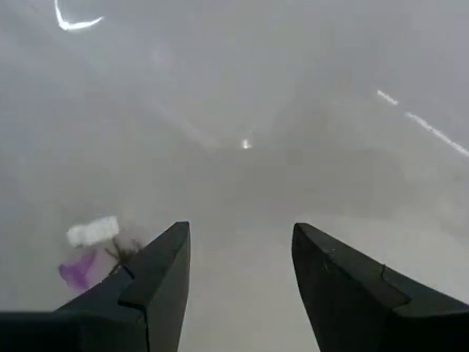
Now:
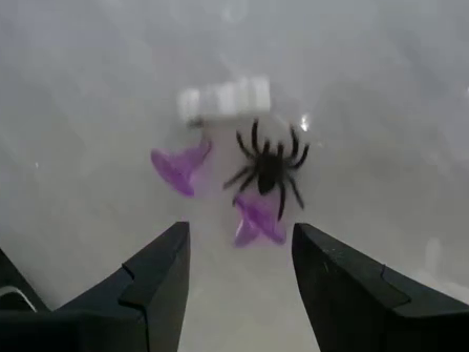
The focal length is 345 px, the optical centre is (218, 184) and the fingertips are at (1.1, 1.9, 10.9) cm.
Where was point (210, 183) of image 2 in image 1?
[98, 276]
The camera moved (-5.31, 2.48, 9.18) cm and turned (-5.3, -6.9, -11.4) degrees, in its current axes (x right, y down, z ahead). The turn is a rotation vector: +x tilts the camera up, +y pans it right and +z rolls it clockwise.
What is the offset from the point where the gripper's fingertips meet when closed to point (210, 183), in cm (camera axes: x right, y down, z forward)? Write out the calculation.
Match in image 1: (98, 276)
Lens distortion: small
With the camera's turn undone = (98, 276) rotated by (5.3, 6.9, 11.4) degrees = (133, 220)
Shift in x = 133 - 210 = -77 px
Pixels from centre = 133 - 218 = -85 px
Depth = (focal length * move right - pixels from centre * move ahead) / shift = (345 * (-5.31) - (-85) * 9.18) / (-77) = (-1831.95 - (-780.3)) / (-77) = -1051.65 / (-77) = 13.7 cm
Right of the camera = (x - centre x) * depth / focal length = (210 - 218) * 13.7 / 345 = -0.3 cm
Down from the camera = (y - centre y) * depth / focal length = (183 - 184) * 13.7 / 345 = 0.0 cm
Offset = (right, down, depth) - fingertips = (-0.3, 0.0, 13.7) - (1.1, 1.9, 10.9) = (-1.4, -1.9, 2.8) cm
If I closed now, would that point be between the fingertips? no
